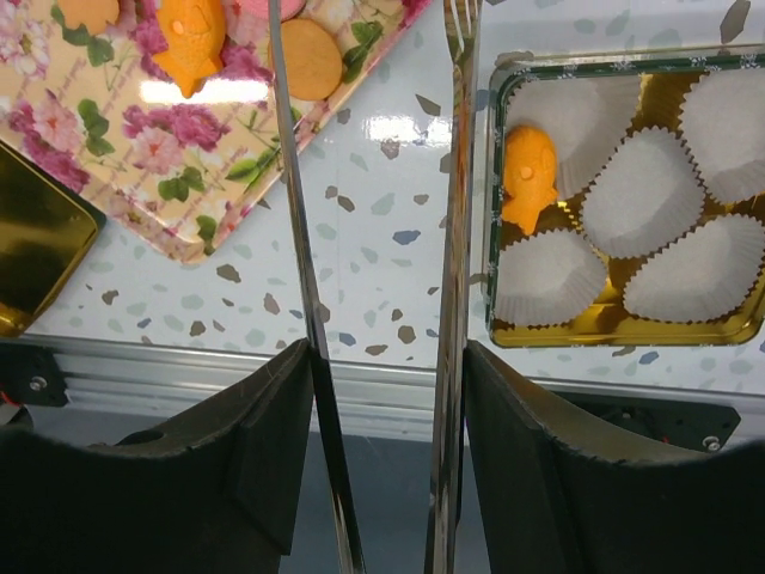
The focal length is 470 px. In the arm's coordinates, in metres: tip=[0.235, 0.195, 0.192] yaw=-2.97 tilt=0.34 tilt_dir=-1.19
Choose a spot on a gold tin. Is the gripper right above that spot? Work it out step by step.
Gold tin: pixel (671, 72)
Going straight down, the gripper lands at: (411, 174)
Gap right in the image ≈ 0.123 m
Gap up in the image ≈ 0.068 m
Image right, in the arm's axes = (cos(yaw), sin(yaw)) = (cos(-2.97), sin(-2.97)) = (-0.985, -0.171)
Image up, in the arm's axes = (-sin(yaw), cos(yaw)) = (0.171, -0.985)
Move = gap right × image right + gap up × image up = 0.123 × (-0.985, -0.171) + 0.068 × (0.171, -0.985) = (-0.110, -0.088) m
New position = tip + move = (0.235, 0.195) + (-0.110, -0.088) = (0.125, 0.107) m
Distance to move = √((-0.110)² + (-0.088)²) = 0.141 m
Lined up (within 0.02 m)? 0.141 ≥ 0.02, so no
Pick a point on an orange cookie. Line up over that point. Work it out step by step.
Orange cookie: pixel (312, 53)
Going straight down, the gripper lands at: (411, 174)
Gap right in the image ≈ -0.055 m
Gap up in the image ≈ 0.073 m
Image right, in the arm's axes = (cos(yaw), sin(yaw)) = (cos(-2.97), sin(-2.97)) = (-0.985, -0.171)
Image up, in the arm's axes = (-sin(yaw), cos(yaw)) = (0.171, -0.985)
Move = gap right × image right + gap up × image up = -0.055 × (-0.985, -0.171) + 0.073 × (0.171, -0.985) = (0.067, -0.062) m
New position = tip + move = (0.235, 0.195) + (0.067, -0.062) = (0.302, 0.133) m
Distance to move = √(0.067² + (-0.062)²) = 0.091 m
Lined up before the move (within 0.02 m)? 0.091 ≥ 0.02, so no
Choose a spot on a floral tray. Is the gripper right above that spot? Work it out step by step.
Floral tray: pixel (169, 164)
Going straight down, the gripper lands at: (411, 174)
Gap right in the image ≈ -0.160 m
Gap up in the image ≈ 0.005 m
Image right, in the arm's axes = (cos(yaw), sin(yaw)) = (cos(-2.97), sin(-2.97)) = (-0.985, -0.171)
Image up, in the arm's axes = (-sin(yaw), cos(yaw)) = (0.171, -0.985)
Move = gap right × image right + gap up × image up = -0.160 × (-0.985, -0.171) + 0.005 × (0.171, -0.985) = (0.158, 0.022) m
New position = tip + move = (0.235, 0.195) + (0.158, 0.022) = (0.393, 0.217) m
Distance to move = √(0.158² + 0.022²) = 0.160 m
Lined up (within 0.02 m)? 0.160 ≥ 0.02, so no
